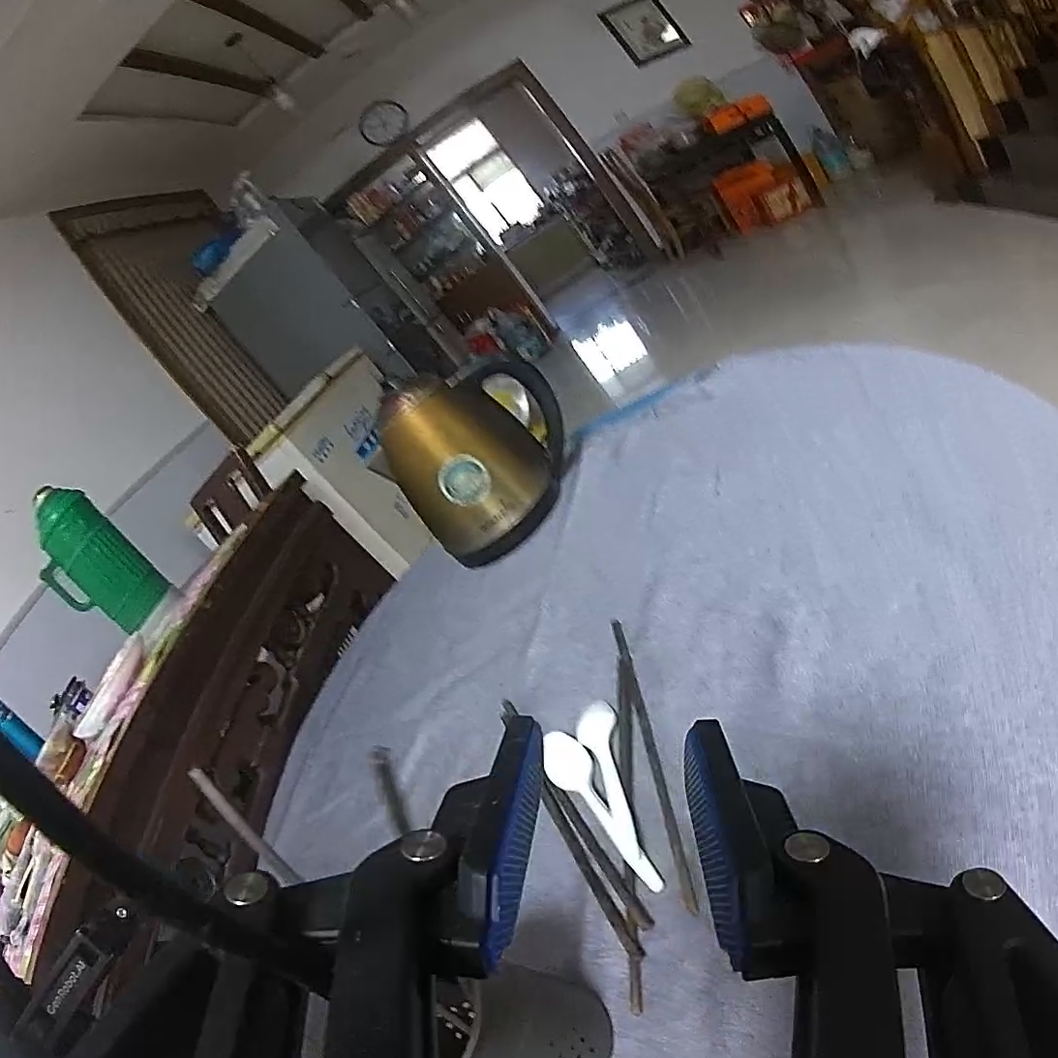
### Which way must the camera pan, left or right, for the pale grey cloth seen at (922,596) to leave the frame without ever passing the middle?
Left

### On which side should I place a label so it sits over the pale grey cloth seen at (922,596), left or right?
Right

